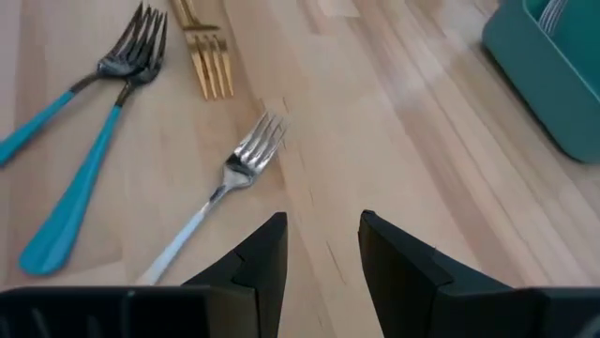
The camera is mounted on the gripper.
Can you tell me the distance from the gripper's fingers to the gold fork near [209, 51]?
A) 15.6 cm
B) 28.7 cm
C) 97.3 cm
D) 52.9 cm
Answer: A)
how far in front of the tool tip is the silver fork near [247, 162], along the approach
A) 3.6 cm
B) 7.9 cm
Answer: B)
What direction, left or right, puts the gripper in line with the silver fork near [247, 162]?
A) right
B) left
Answer: B)
What's the tool-frame vertical offset between the gripper's line and the teal bin near [550, 66]?
A) up: 4.9 cm
B) down: 4.9 cm
Answer: A)
Tell me how much farther the gripper must advance to line up with the teal bin near [550, 66].
A) 10.6 cm
B) 18.4 cm
C) 32.1 cm
Answer: B)
teleop check: sideways distance from claw to the teal bin near [550, 66]?
A) left: 21.1 cm
B) right: 21.1 cm
Answer: B)
